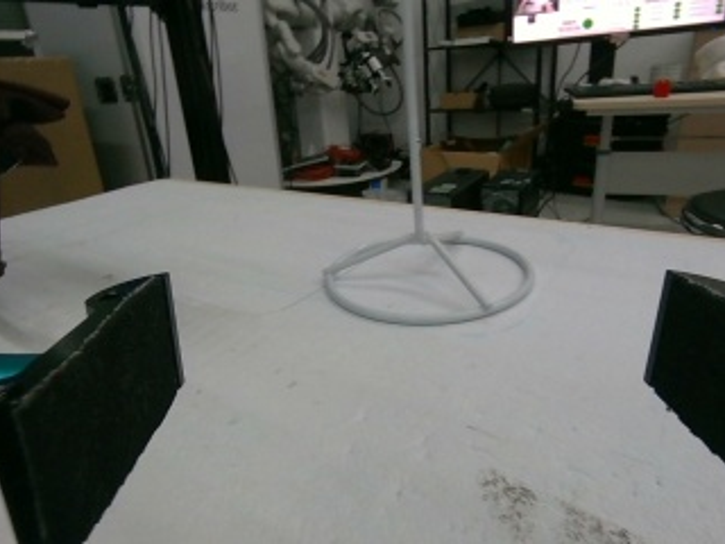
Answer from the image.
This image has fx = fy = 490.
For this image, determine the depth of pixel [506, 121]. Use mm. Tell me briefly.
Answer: The distance from the camera to pixel [506, 121] is 3166 millimetres.
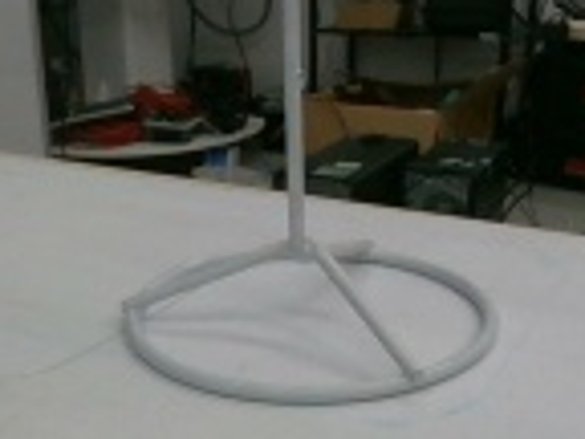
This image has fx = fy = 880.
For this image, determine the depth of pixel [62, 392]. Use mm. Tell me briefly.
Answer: The distance from the camera to pixel [62, 392] is 276 millimetres.
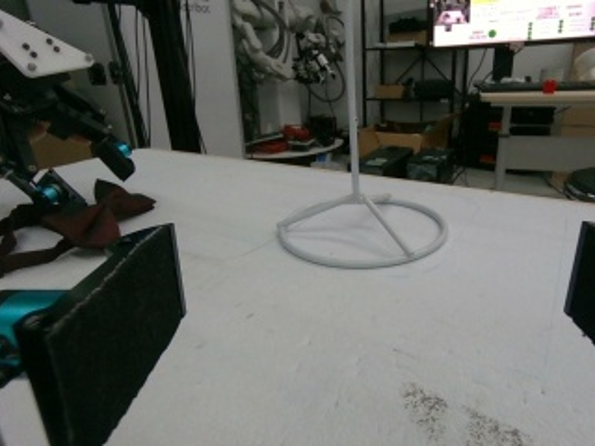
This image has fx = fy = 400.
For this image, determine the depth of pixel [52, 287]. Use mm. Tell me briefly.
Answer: The distance from the camera to pixel [52, 287] is 283 millimetres.
